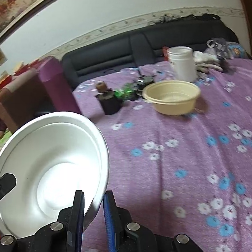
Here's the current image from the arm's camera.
Question: Depth reading at the purple flowery tabletop at (225, 155)? Answer in a sentence.
Answer: It's roughly 26.2 centimetres from the lens.

Question: So how far away from us is the spot at (207, 82) in this picture? Tell me briefly.
Answer: Around 47.9 centimetres.

Question: I'm trying to tell which is farther from the camera, the spot at (142, 49) or the spot at (1, 107). Answer in a sentence.
Answer: My answer is the spot at (142, 49).

Question: Give me the range from the camera to the spot at (110, 42). Answer in a sentence.
Answer: The camera is 147.1 centimetres from the spot at (110, 42).

Question: Does the spot at (167, 164) sit beyond the 10 centimetres mark from the camera? Return a boolean.
Answer: true

